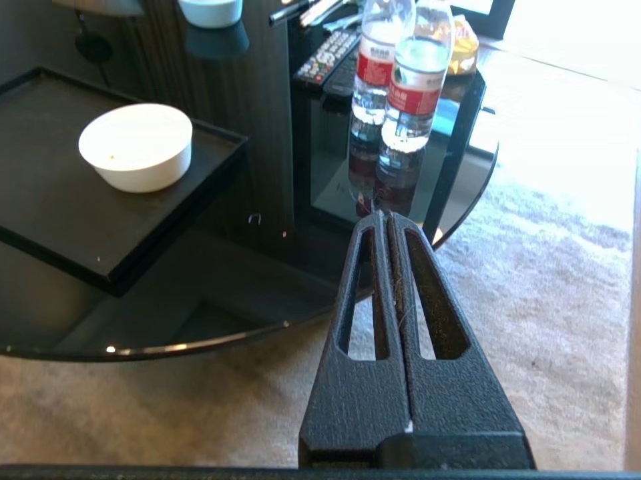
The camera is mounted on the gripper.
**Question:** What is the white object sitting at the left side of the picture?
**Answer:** A white bowl

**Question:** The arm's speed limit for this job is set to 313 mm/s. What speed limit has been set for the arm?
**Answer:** 313 mm/s

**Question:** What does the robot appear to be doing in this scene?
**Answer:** It seems to be reaching over a dark glossy table to handle the items on it.

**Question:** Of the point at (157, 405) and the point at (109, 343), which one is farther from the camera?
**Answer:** The point at (157, 405)

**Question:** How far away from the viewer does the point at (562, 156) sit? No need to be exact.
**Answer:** 130 centimeters

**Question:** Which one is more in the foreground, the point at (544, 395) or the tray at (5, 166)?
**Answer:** The tray at (5, 166)

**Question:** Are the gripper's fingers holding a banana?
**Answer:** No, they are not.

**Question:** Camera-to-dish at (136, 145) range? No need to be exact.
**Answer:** 52 centimeters

